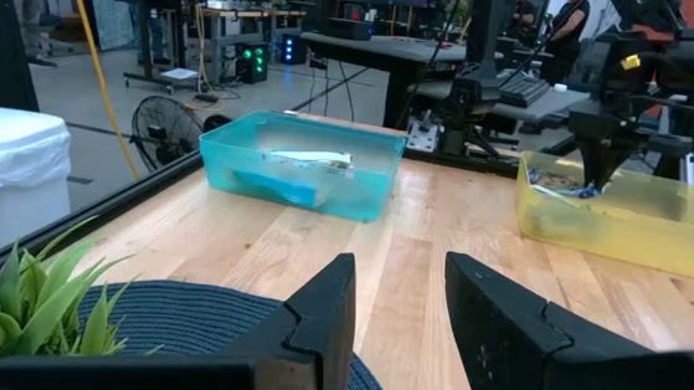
What's the z-distance of pixel column 690, row 299 from the camera, in cm?
Around 42.4 cm
Checking: how far is pixel column 288, row 193 from pixel column 690, row 299, in cm?
Around 47.6 cm
Estimate the camera's range to pixel column 471, row 184. Measure in cm.
Around 65.7 cm
